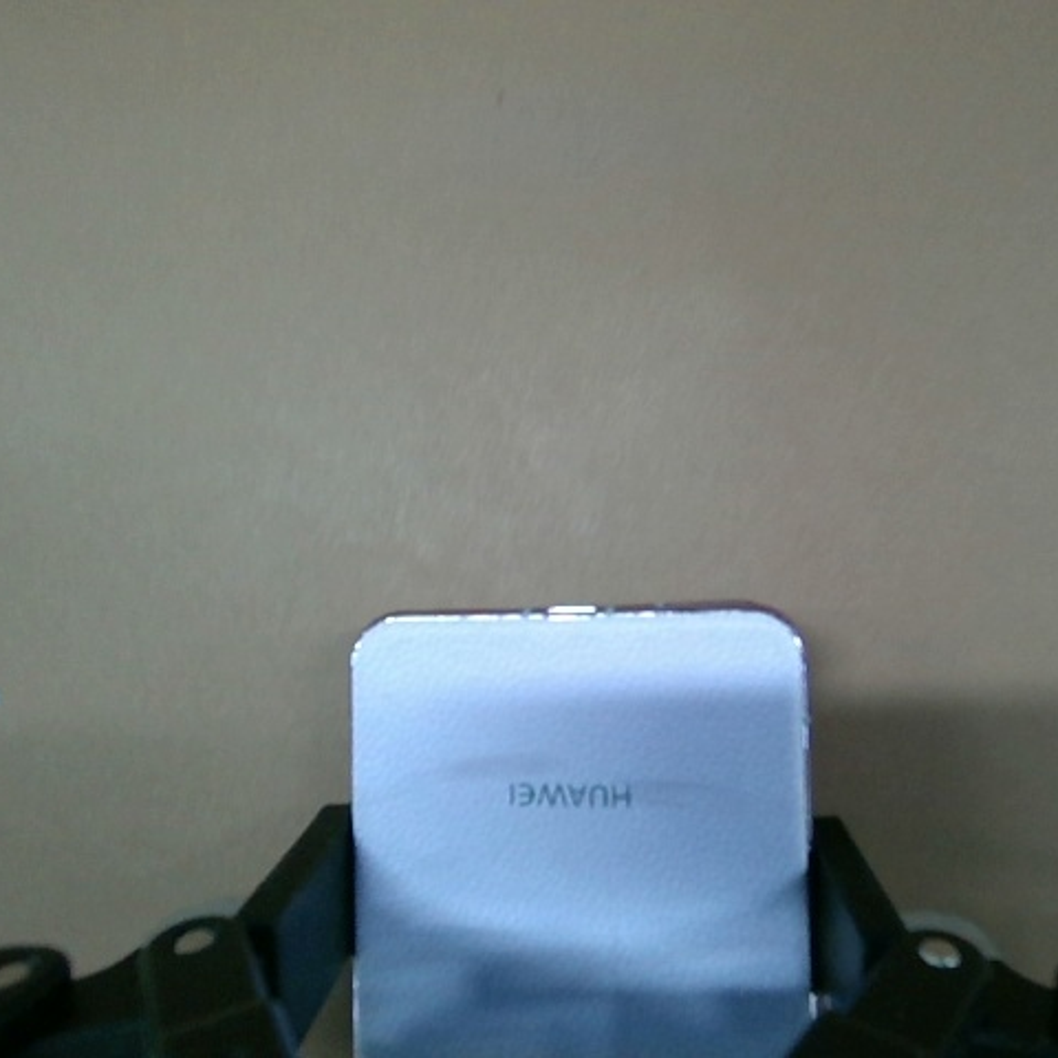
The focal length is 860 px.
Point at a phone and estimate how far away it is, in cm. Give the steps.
Position in the image: (583, 776)
Endpoints: (355, 835), (809, 830)
Apparent size = √((809 − 355)² + (835 − 830)²) = 454 px
True size ≈ 7.3 cm
Distance = focal length × true size ÷ apparent size = 860 × 7.3 ÷ 454 = 13.8 cm
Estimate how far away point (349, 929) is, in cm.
14.4
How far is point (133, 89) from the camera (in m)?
0.179
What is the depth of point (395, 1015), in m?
0.134
